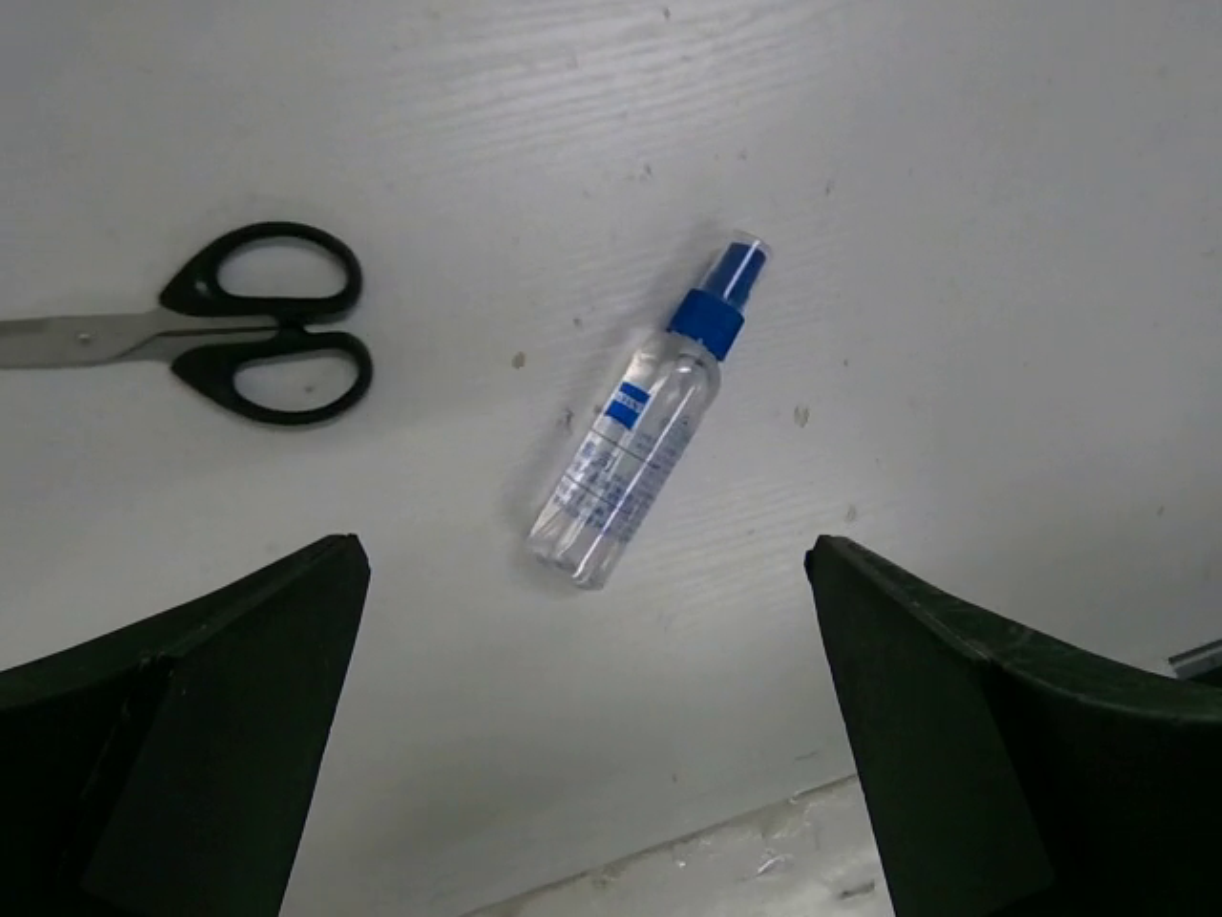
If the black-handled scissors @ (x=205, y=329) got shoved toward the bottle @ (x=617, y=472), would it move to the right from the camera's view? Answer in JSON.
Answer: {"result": "yes"}
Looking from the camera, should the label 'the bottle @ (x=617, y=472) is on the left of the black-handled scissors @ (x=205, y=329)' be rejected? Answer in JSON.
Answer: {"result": "yes"}
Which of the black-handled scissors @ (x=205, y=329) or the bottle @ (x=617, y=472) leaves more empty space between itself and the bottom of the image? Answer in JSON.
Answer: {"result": "the black-handled scissors"}
